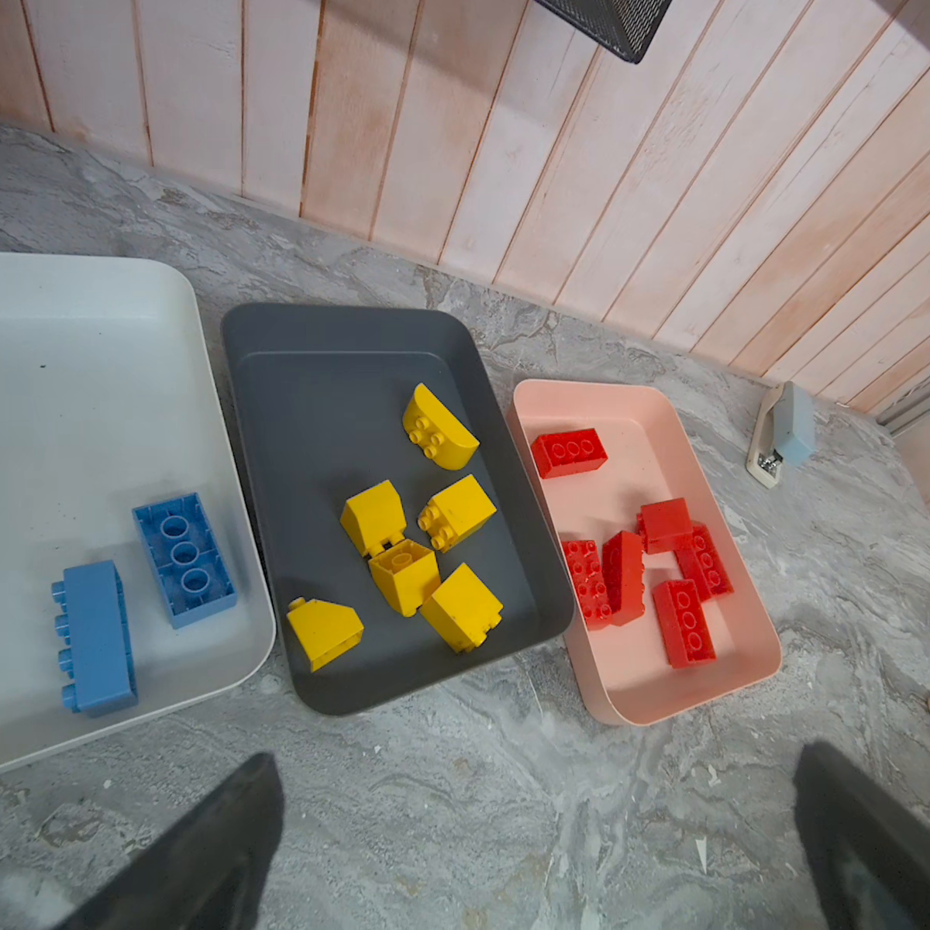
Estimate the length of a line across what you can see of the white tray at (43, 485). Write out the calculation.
Real span ≈ 26.8 cm
Opposite edges: (43, 254), (43, 757)
Span in pixels = 757 - 254 = 503 px
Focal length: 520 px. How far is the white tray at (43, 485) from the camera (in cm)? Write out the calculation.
Depth = focal length × real span / span in pixels = 520 × 26.8 / 503 = 27.7 cm
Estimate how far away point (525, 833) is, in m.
0.321
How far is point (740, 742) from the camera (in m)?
0.423
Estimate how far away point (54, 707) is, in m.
0.253
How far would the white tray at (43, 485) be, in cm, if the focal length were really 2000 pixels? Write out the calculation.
Depth = focal length × real span / span in pixels = 2000 × 26.8 / 503 = 106.6 cm
